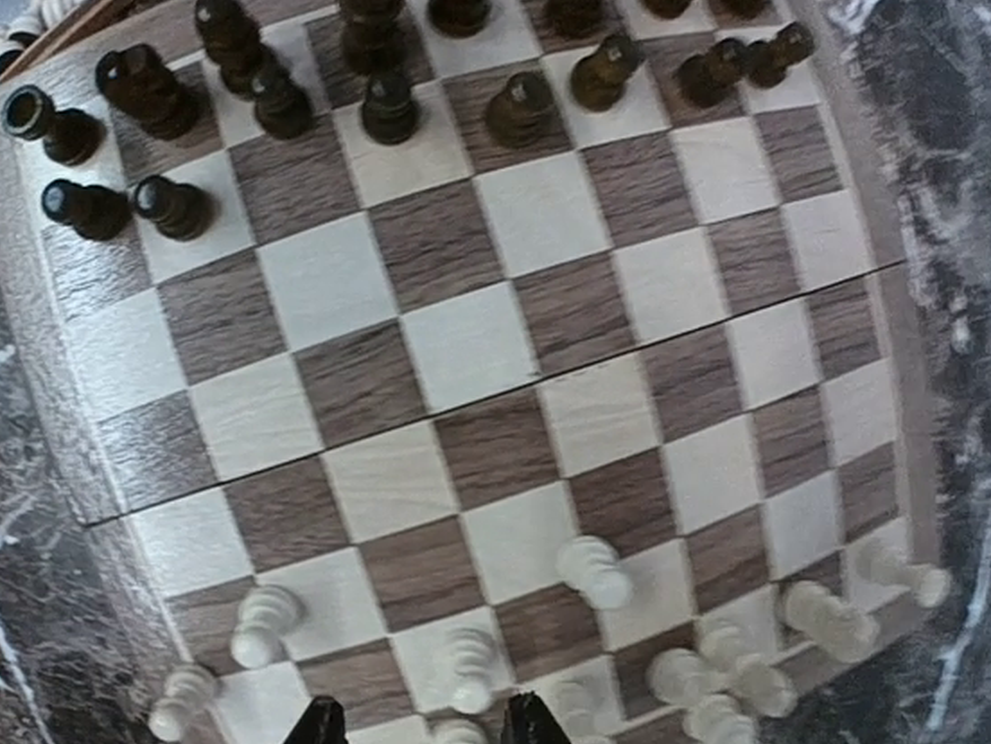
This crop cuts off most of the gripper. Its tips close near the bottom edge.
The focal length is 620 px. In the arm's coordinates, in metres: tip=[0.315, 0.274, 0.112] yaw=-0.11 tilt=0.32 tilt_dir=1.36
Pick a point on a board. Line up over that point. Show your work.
Board: pixel (446, 354)
Where the gripper would land: (416, 562)
Gap right in the picture ≈ 0.009 m
Gap up in the picture ≈ 0.058 m
Picture right, in the arm's axes = (cos(yaw), sin(yaw)) = (cos(-0.11), sin(-0.11)) = (0.994, -0.110)
Picture up, in the arm's axes = (-sin(yaw), cos(yaw)) = (0.110, 0.994)
Move = gap right × picture right + gap up × picture up = 0.009 × (0.994, -0.110) + 0.058 × (0.110, 0.994) = (0.015, 0.057) m
Goal = tip + move = (0.315, 0.274) + (0.015, 0.057) = (0.330, 0.331) m
Length of the move = √(0.015² + 0.057²) = 0.059 m
Lined up already (within 0.02 m)? 0.059 ≥ 0.02, so no
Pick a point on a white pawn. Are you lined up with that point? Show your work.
White pawn: pixel (191, 687)
Where the gripper would land: (416, 562)
Gap right in the picture ≈ -0.067 m
Gap up in the picture ≈ -0.038 m
Picture right, in the arm's axes = (cos(yaw), sin(yaw)) = (cos(-0.11), sin(-0.11)) = (0.994, -0.110)
Picture up, in the arm's axes = (-sin(yaw), cos(yaw)) = (0.110, 0.994)
Move = gap right × picture right + gap up × picture up = -0.067 × (0.994, -0.110) + (-0.038) × (0.110, 0.994) = (-0.071, -0.030) m
Goal = tip + move = (0.315, 0.274) + (-0.071, -0.030) = (0.244, 0.244) m
Length of the move = √((-0.071)² + (-0.030)²) = 0.077 m
Lined up (within 0.02 m)? 0.077 ≥ 0.02, so no
